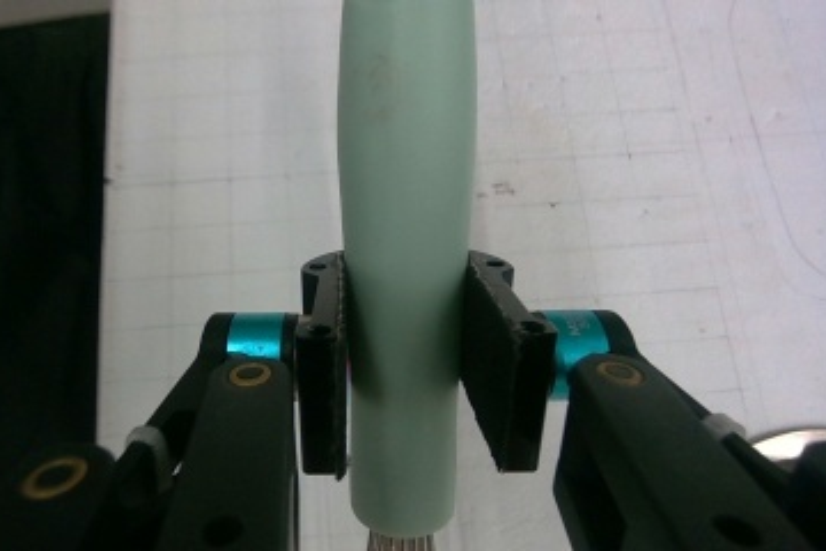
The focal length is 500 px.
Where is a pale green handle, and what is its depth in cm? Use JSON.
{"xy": [407, 97], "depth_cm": 7.6}
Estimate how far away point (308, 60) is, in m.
0.216
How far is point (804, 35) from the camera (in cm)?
22.1
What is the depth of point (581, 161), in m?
0.206
